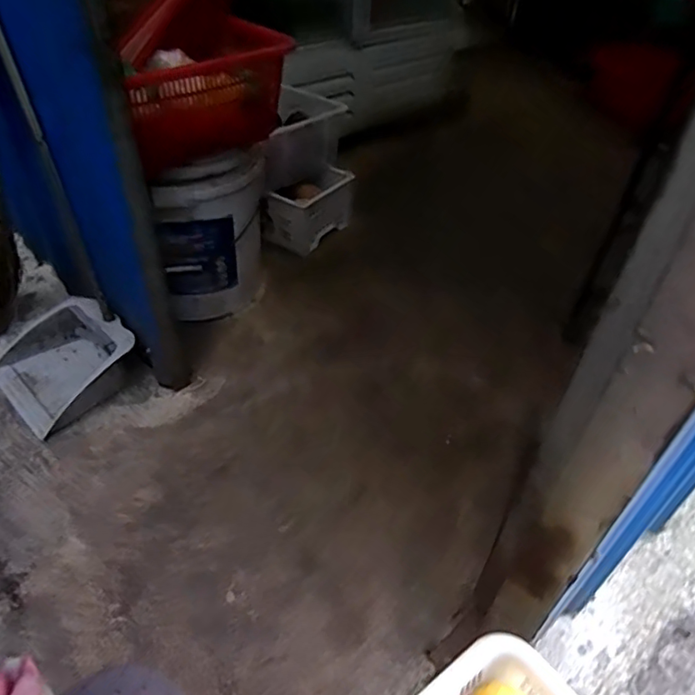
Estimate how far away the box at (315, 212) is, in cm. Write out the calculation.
Edges: (263, 212), (351, 212)
Real size ~ 26.4 cm
Size in pixels = 351 - 263 = 88 px
Focal length ~ 530 px
Depth = focal length * real size / size in pixels = 530 * 26.4 / 88 = 159.0 cm
